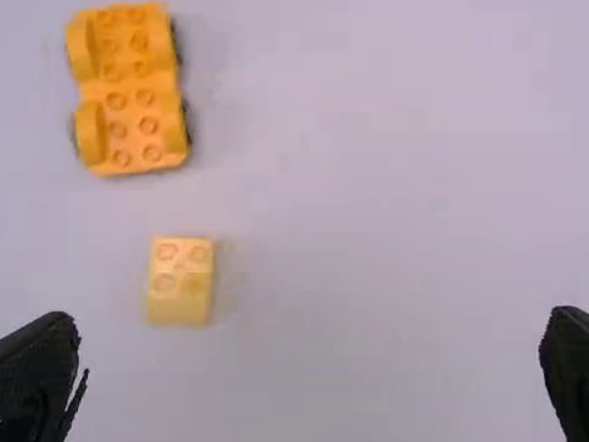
How far is the loose yellow block @ (180, 281) from where the fingertips are? Roughly is fine. -> Approximately 17 cm.
